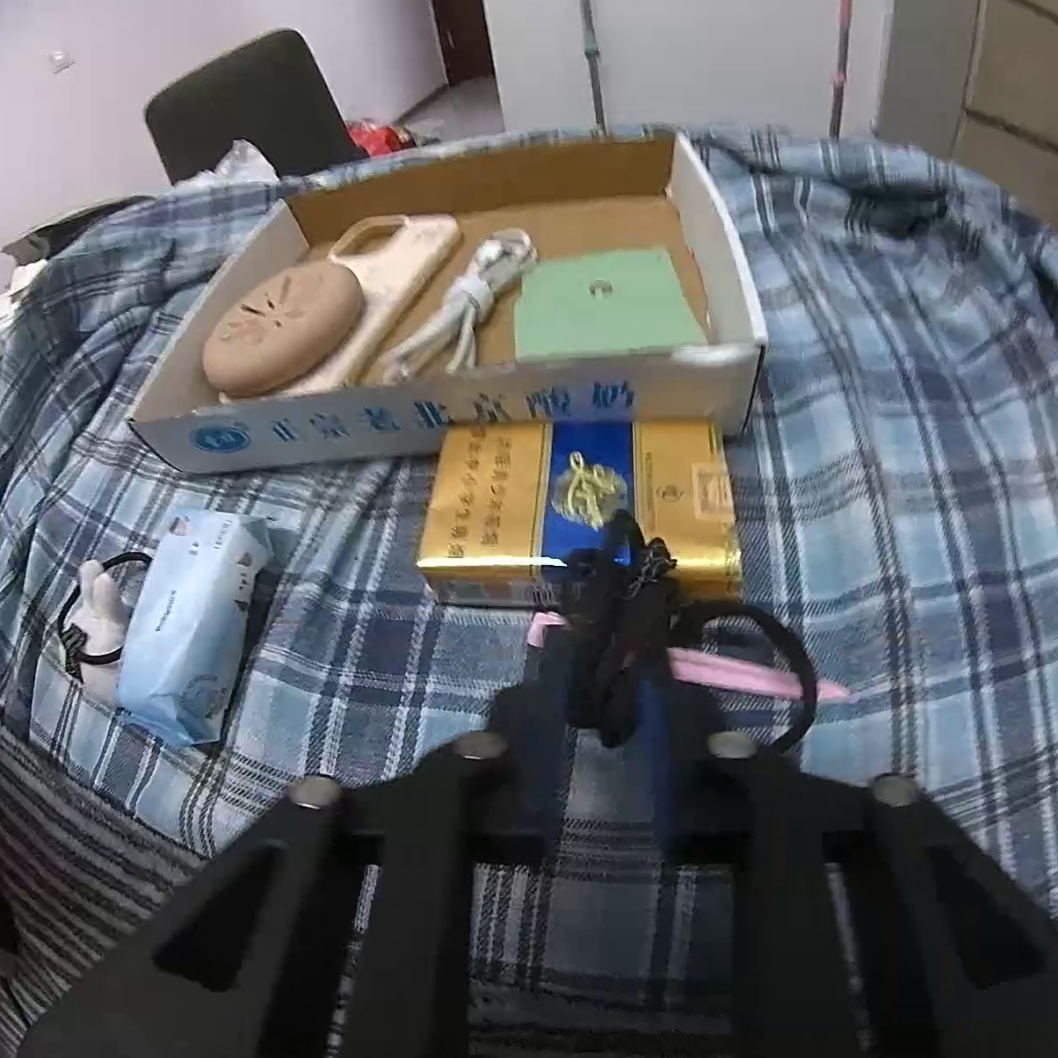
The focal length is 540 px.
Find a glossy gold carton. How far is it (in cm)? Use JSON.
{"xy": [519, 496], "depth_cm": 14.9}
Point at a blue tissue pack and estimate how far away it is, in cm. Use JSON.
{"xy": [183, 647], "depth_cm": 12.1}
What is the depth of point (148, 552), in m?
0.174
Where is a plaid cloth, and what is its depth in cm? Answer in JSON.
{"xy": [983, 524], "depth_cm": 15.3}
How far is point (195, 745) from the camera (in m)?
0.128
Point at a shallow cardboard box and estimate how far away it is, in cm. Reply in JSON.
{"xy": [588, 195], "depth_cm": 27.0}
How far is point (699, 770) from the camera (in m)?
0.075
